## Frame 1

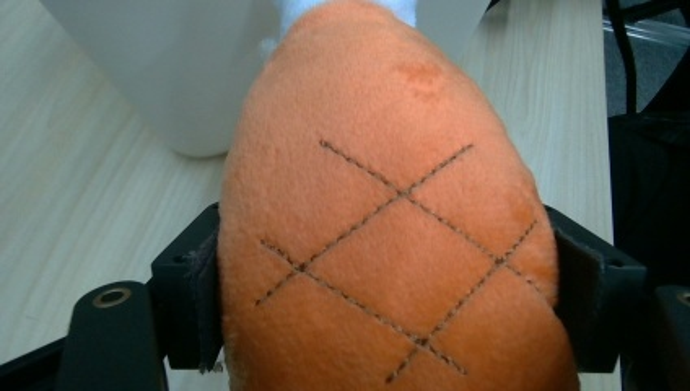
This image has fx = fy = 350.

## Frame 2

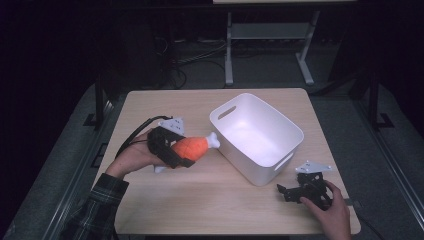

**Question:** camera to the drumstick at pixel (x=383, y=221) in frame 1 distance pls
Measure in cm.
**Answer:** 6.2 cm

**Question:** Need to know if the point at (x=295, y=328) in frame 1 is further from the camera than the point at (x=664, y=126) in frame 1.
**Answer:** no

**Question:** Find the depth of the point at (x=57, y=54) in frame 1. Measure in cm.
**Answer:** 28.5 cm

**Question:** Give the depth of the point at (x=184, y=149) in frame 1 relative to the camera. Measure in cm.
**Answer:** 23.8 cm

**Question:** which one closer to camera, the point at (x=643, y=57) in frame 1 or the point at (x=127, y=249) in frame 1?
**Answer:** the point at (x=127, y=249) in frame 1

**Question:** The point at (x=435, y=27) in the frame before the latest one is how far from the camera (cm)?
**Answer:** 22.9 cm

